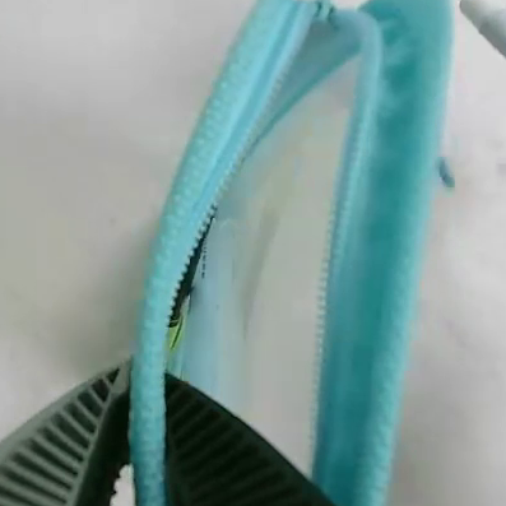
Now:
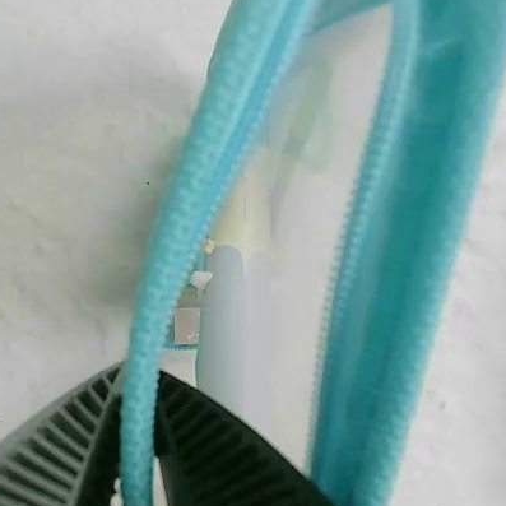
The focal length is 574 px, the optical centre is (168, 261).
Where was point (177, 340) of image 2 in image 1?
hidden
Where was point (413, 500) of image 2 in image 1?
out of view
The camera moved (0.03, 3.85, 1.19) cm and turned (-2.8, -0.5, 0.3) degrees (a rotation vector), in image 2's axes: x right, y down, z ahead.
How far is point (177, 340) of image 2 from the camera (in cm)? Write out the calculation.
Same point in image 1: hidden, so can't triangulate
Estimated depth: about 29.5 cm
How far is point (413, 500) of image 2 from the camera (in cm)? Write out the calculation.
Same point in image 1: out of view, so can't triangulate
Estimated depth: about 28.1 cm
